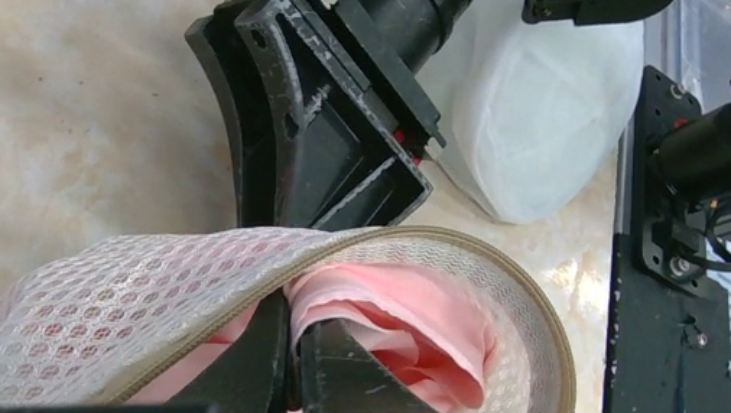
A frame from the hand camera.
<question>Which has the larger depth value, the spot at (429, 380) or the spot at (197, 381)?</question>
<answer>spot at (429, 380)</answer>
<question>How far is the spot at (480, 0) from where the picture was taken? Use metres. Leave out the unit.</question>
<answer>0.357</answer>
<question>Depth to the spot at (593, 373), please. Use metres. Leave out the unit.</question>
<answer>0.409</answer>
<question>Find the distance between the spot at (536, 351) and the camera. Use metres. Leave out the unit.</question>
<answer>0.162</answer>
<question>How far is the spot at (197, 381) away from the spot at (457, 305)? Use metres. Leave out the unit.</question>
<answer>0.080</answer>
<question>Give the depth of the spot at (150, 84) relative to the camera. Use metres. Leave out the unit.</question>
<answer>0.308</answer>
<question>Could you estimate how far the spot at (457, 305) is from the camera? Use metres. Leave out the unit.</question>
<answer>0.152</answer>
